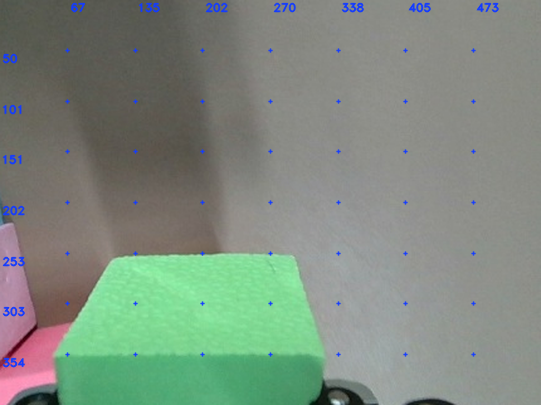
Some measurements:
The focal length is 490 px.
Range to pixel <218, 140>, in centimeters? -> Pixel <218, 140> has a depth from the camera of 27.7 cm.
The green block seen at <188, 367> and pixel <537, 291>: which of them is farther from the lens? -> Checking the green block seen at <188, 367> against pixel <537, 291>, the farther from the camera turns out to be pixel <537, 291>.
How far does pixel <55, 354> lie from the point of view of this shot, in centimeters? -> The distance from the camera to pixel <55, 354> comes out to 10.4 cm.
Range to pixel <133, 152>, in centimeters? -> The picture puts pixel <133, 152> at a depth of 27.6 cm.
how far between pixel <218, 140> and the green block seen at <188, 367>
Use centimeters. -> Straight-line distance, pixel <218, 140> to the green block seen at <188, 367>: 18.7 cm.
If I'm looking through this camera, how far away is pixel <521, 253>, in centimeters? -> From where the picture was taken, pixel <521, 253> is about 29.8 cm away.
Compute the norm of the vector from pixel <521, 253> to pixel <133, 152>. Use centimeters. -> As the crow flies, pixel <521, 253> to pixel <133, 152> is 23.4 cm.
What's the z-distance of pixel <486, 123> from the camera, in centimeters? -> In camera coordinates, pixel <486, 123> has a depth of 28.5 cm.
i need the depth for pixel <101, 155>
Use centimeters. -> In camera coordinates, pixel <101, 155> has a depth of 27.5 cm.
